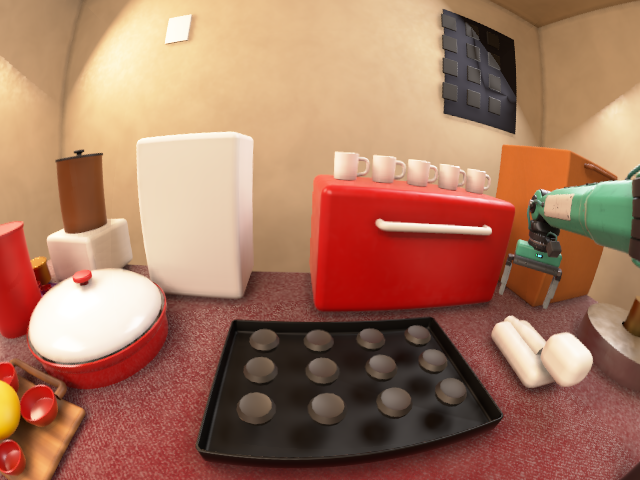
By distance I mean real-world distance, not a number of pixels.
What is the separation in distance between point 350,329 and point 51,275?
3.786 feet

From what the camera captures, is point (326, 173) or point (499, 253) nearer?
point (499, 253)

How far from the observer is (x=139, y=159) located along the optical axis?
568 millimetres

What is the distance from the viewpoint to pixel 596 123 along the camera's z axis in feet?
3.526

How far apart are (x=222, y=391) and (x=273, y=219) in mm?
1421

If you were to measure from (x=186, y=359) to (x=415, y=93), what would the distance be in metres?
1.905

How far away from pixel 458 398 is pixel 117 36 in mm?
2668

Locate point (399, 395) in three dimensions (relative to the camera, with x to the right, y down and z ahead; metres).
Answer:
(0.130, 0.254, 0.371)

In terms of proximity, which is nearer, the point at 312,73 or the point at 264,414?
the point at 264,414

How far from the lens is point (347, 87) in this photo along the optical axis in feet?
4.984

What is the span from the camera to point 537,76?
1511 mm

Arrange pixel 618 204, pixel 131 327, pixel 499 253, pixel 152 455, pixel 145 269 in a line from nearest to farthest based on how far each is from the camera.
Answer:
1. pixel 618 204
2. pixel 152 455
3. pixel 131 327
4. pixel 499 253
5. pixel 145 269

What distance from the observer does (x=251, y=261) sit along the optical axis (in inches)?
34.48

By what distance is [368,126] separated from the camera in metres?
1.614

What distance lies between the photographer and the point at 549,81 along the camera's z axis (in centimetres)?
144.5

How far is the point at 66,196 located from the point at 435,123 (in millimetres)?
2070

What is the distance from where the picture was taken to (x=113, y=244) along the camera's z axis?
754mm

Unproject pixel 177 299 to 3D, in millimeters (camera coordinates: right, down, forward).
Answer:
(-419, 175, 692)

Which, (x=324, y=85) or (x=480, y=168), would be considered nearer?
(x=324, y=85)

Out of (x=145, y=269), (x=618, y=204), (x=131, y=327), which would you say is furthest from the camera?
(x=145, y=269)

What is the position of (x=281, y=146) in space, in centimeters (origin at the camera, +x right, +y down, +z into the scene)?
(-24.5, -59.6, 161.3)

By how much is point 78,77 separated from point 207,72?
1246 millimetres

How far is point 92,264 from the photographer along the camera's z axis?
639 mm
